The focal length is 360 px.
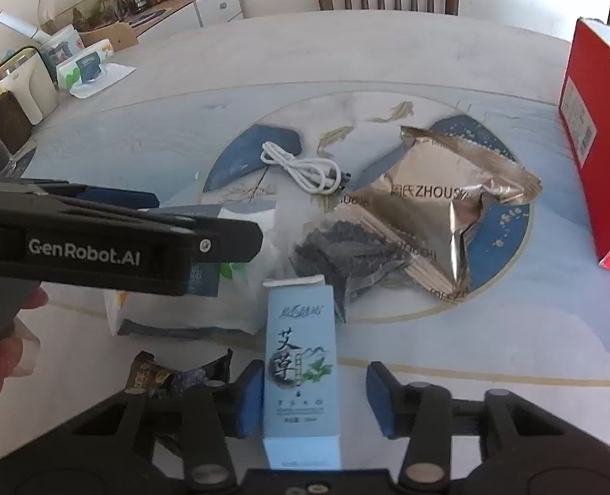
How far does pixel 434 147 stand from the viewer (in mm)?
194

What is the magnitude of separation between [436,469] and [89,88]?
2.273 feet

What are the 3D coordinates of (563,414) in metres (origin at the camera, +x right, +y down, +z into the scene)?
(0.129, 0.080, 0.133)

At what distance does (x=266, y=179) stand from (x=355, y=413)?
7.09 inches

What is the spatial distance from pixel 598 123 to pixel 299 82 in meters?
0.30

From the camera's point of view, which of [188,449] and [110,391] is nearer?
[188,449]

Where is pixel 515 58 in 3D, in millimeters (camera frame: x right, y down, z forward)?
(267, -256, 371)

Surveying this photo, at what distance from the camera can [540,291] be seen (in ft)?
0.58

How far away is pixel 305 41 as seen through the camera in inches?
17.89

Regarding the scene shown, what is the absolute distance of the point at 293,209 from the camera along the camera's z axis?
0.811ft

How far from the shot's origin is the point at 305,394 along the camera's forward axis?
0.12 m

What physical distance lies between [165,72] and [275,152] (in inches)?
13.78

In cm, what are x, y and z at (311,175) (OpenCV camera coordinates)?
(0.4, -5.1, 25.5)

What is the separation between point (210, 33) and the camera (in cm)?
57.7

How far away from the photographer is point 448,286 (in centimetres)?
18.3

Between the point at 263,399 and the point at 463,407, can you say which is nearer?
the point at 463,407

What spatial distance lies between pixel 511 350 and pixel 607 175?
14.2 cm

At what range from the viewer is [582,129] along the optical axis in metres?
0.23

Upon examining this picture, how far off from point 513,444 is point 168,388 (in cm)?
13.6

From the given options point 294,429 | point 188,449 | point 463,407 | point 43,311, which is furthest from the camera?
point 43,311

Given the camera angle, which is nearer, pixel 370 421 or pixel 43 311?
pixel 370 421

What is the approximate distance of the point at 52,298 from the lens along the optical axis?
0.24 meters

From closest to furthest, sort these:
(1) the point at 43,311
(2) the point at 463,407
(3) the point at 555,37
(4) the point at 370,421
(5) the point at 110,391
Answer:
1. (2) the point at 463,407
2. (4) the point at 370,421
3. (5) the point at 110,391
4. (1) the point at 43,311
5. (3) the point at 555,37
